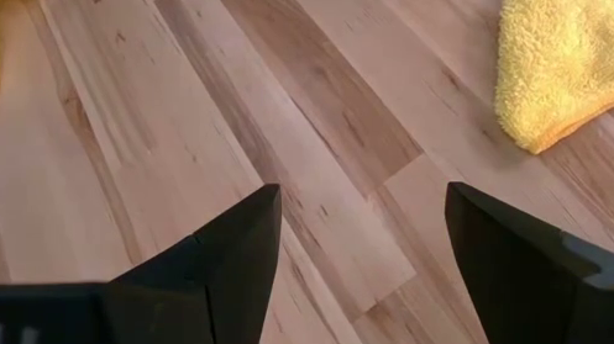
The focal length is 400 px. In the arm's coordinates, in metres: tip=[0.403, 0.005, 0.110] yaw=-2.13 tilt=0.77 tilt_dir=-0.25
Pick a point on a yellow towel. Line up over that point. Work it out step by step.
Yellow towel: pixel (609, 15)
Going straight down, the gripper lands at: (412, 243)
Offset right in the image ≈ 0.113 m
Offset up in the image ≈ 0.113 m
Image right, in the arm's axes = (cos(yaw), sin(yaw)) = (cos(-2.13), sin(-2.13)) = (-0.531, -0.848)
Image up, in the arm's axes = (-sin(yaw), cos(yaw)) = (0.848, -0.531)
Move = offset right × image right + offset up × image up = 0.113 × (-0.531, -0.848) + 0.113 × (0.848, -0.531) = (0.036, -0.156) m
Goal = tip + move = (0.403, 0.005) + (0.036, -0.156) = (0.439, -0.151) m
Length of the move = √(0.036² + (-0.156)²) = 0.160 m
Lined up before the move (within 0.02 m)? 0.160 ≥ 0.02, so no
